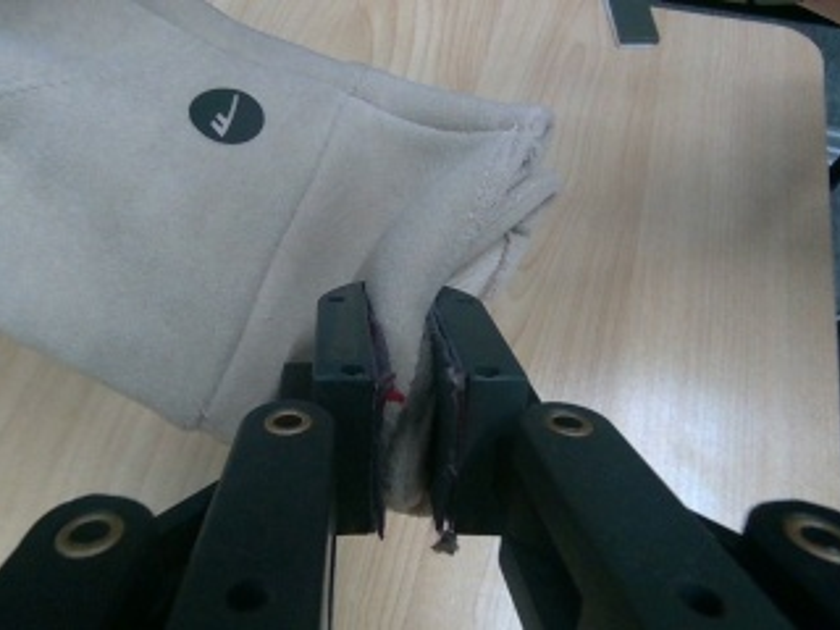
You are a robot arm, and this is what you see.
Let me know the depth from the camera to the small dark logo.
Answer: 6.7 inches.
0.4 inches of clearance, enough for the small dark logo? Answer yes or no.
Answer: No.
